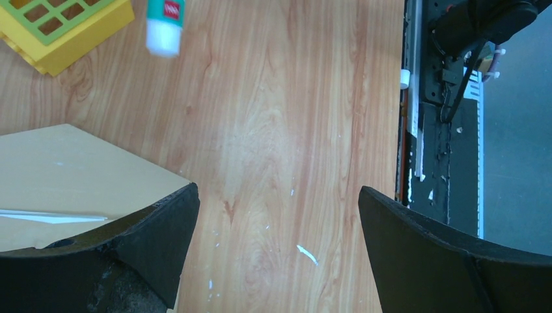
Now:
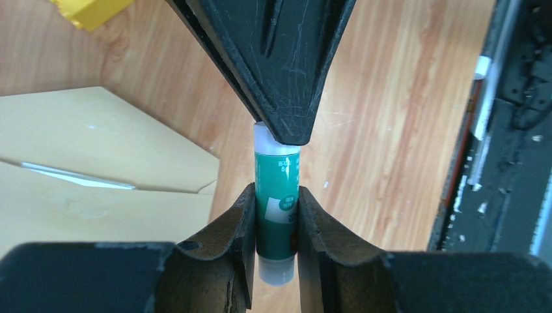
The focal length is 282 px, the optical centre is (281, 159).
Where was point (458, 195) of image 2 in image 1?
[409, 187]
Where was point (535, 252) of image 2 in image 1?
[482, 228]
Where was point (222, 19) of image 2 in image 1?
moved
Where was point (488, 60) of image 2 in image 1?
[408, 72]
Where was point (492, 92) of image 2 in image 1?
[417, 97]
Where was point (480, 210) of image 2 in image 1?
[430, 197]
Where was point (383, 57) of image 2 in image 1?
[324, 76]
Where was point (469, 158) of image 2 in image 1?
[410, 153]
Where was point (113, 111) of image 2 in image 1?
[81, 146]
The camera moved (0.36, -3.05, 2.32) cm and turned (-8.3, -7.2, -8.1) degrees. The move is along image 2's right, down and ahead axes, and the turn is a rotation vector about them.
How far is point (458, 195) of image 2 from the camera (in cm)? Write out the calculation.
Same point in image 1: (409, 187)
Lens distortion: small
Corrected for the turn = (409, 187) rotated by (8.3, 7.2, 8.1) degrees = (450, 168)
Shift in y = 168 - 195 = -27 px
Pixels from centre = 168 - 159 = 9 px
Depth = (focal length * move down - pixels from centre * move ahead) / shift = (282 * (-3.05) - 9 * 2.32) / (-27) = (-860.1 - 20.88) / (-27) = -880.98 / (-27) = 32.6 cm
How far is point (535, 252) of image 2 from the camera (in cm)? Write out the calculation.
Same point in image 1: (482, 228)
Lens distortion: small
Corrected for the turn = (482, 228) rotated by (8.3, 7.2, 8.1) degrees = (522, 223)
Shift in y = 223 - 252 = -29 px
Pixels from centre = 223 - 159 = 64 px
Depth = (focal length * move down - pixels from centre * move ahead) / shift = (282 * (-3.05) - 64 * 2.32) / (-29) = (-860.1 - 148.48) / (-29) = -1008.58 / (-29) = 34.8 cm
